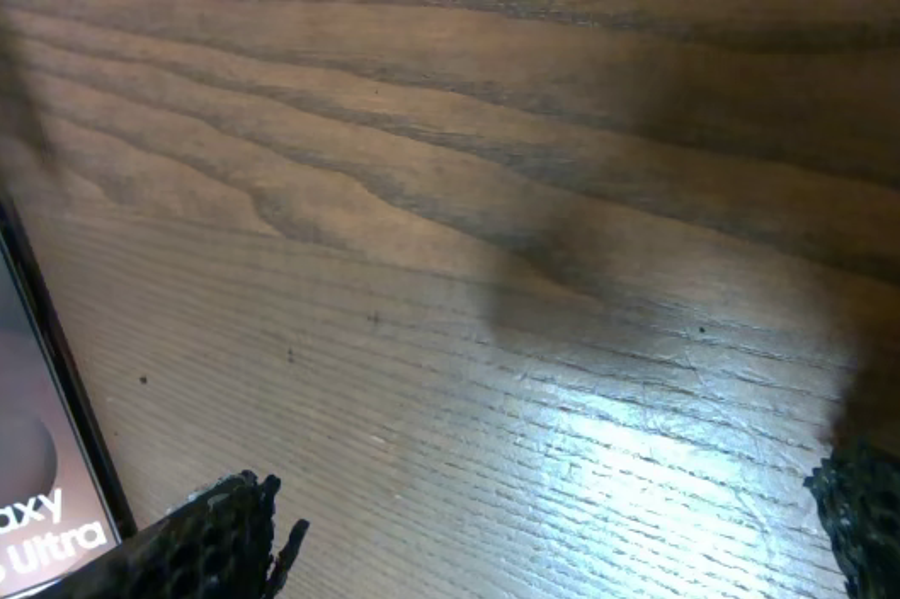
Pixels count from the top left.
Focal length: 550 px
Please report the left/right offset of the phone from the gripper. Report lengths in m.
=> The left-right offset of the phone with respect to the end effector is 0.192m left.
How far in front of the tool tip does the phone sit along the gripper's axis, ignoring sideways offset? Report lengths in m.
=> The phone lies ahead of the gripper tips, along the gripper axis, by 0.095m.
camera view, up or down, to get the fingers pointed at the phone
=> In the camera picture, the jaws need to travel toward the phone by going down.
